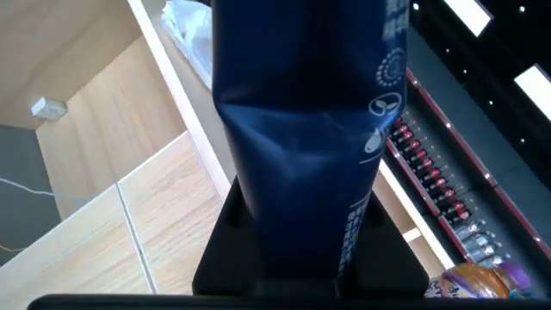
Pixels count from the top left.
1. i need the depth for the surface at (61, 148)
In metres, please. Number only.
1.210
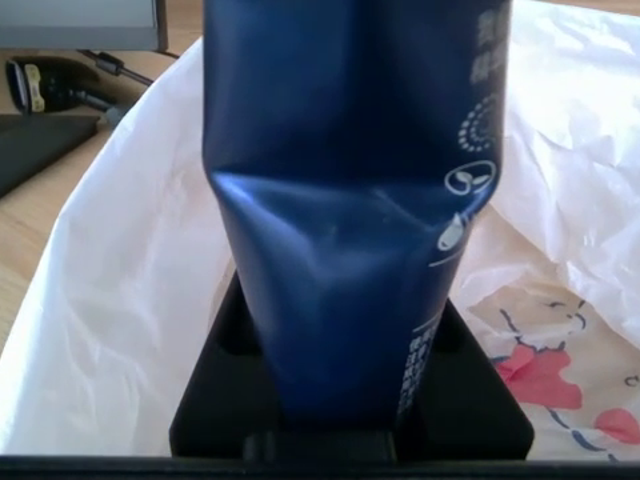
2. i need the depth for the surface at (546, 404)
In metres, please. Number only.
0.189
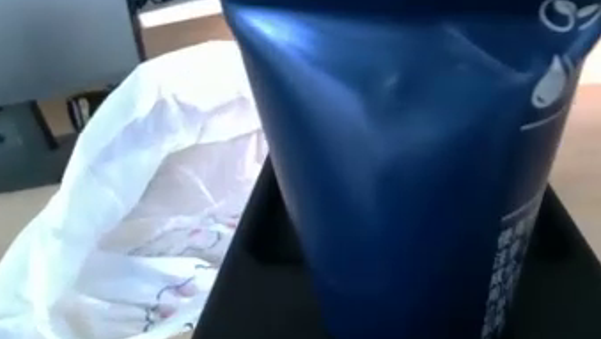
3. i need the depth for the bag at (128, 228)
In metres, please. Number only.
0.562
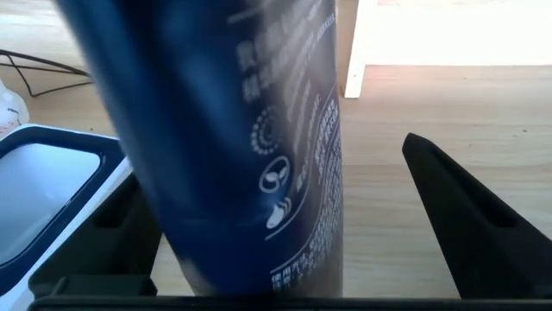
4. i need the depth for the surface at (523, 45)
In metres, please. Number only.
0.357
